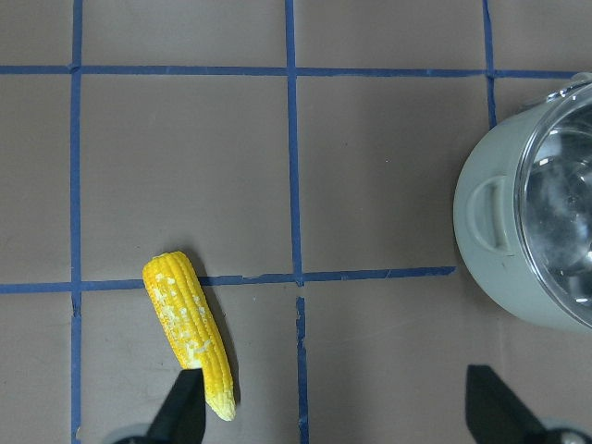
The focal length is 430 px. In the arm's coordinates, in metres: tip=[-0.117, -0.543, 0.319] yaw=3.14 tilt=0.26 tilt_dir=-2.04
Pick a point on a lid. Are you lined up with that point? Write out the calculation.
Lid: at (553, 180)
Spot straight below the gripper: (279, 308)
Gap right in the picture ≈ 0.307 m
Gap up in the picture ≈ 0.135 m
Picture right, in the arm's axes = (cos(yaw), sin(yaw)) = (cos(3.14), sin(3.14)) = (-1.000, 0.002)
Picture up, in the arm's axes = (-sin(yaw), cos(yaw)) = (-0.002, -1.000)
Move = gap right · picture right + gap up · picture up = 0.307 · (-1.000, 0.002) + 0.135 · (-0.002, -1.000) = (-0.307, -0.134) m
New position = tip + move = (-0.117, -0.543) + (-0.307, -0.134) = (-0.424, -0.677) m
Length of the move = √((-0.307)² + (-0.134)²) = 0.335 m
Lined up (within 0.02 m)? 0.335 ≥ 0.02, so no
